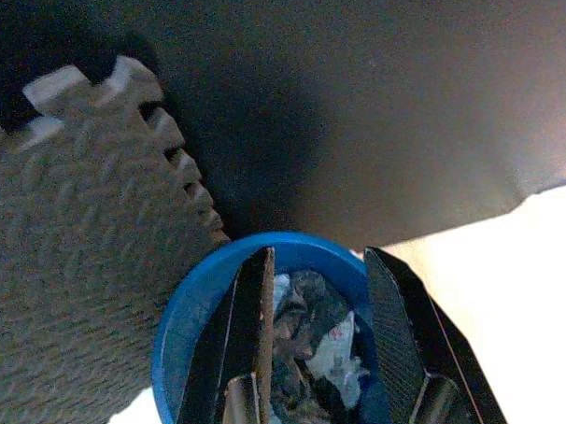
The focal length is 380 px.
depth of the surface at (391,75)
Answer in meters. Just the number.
0.317
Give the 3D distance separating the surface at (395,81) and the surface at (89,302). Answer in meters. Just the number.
0.346
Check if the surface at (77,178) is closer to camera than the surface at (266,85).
yep
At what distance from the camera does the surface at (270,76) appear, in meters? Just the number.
0.280
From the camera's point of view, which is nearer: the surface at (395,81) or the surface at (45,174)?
surface at (45,174)
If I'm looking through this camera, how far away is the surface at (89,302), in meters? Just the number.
0.357
